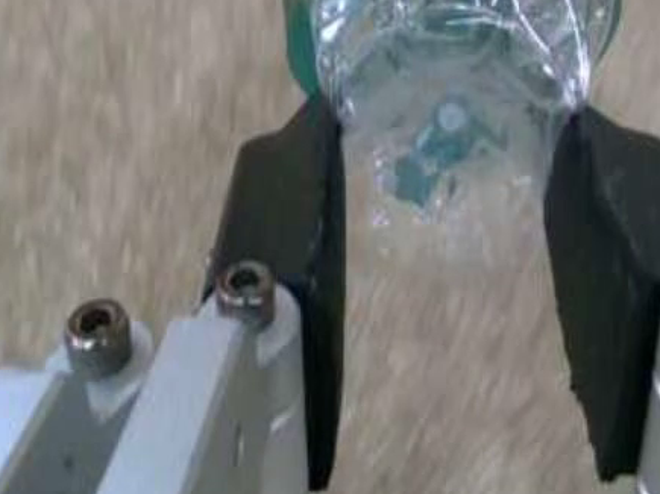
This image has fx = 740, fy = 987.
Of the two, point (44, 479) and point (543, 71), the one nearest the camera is point (44, 479).
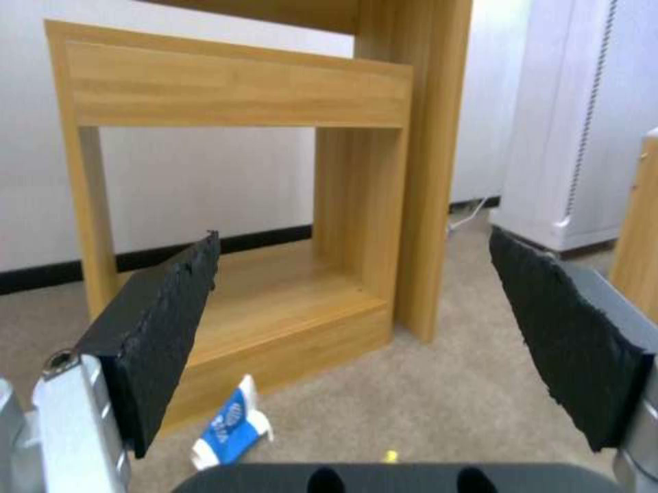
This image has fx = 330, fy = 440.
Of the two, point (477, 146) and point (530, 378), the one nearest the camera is point (530, 378).
